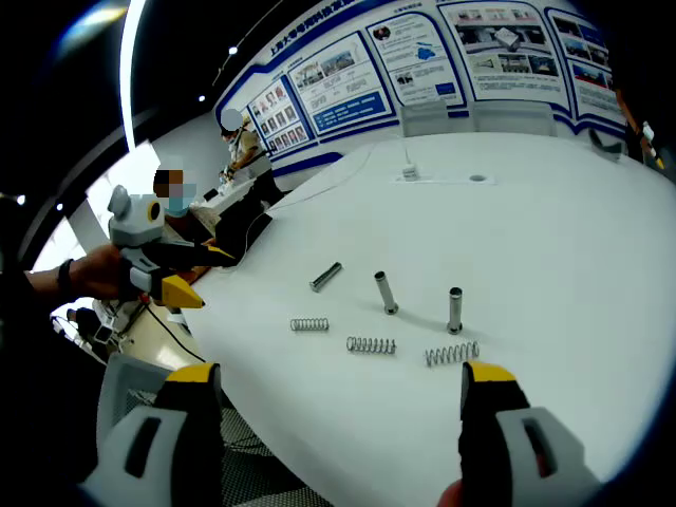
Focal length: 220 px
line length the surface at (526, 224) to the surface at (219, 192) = 341.4 cm
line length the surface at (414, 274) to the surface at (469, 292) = 7.9 cm
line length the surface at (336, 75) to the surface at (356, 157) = 183.2 cm
